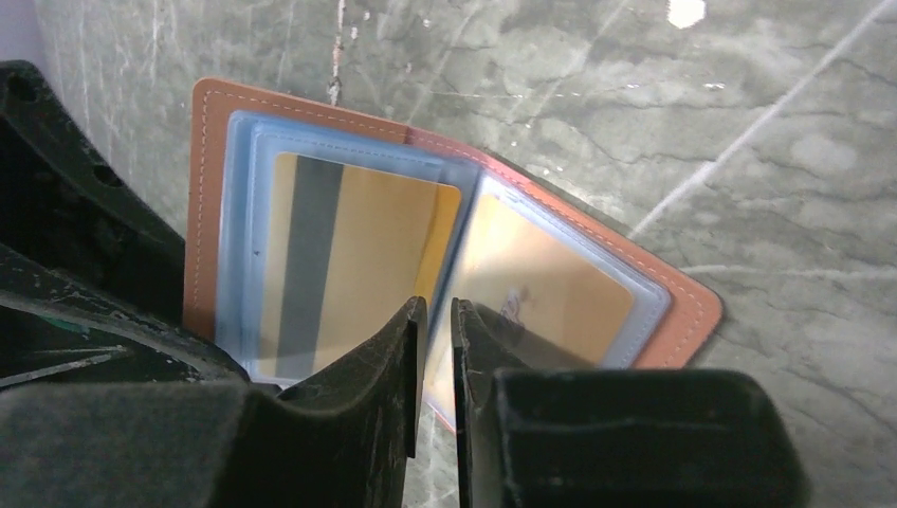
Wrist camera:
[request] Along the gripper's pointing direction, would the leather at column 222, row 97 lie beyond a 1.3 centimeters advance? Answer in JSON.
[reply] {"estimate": true}
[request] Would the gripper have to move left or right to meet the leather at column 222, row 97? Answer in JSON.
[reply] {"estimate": "left"}
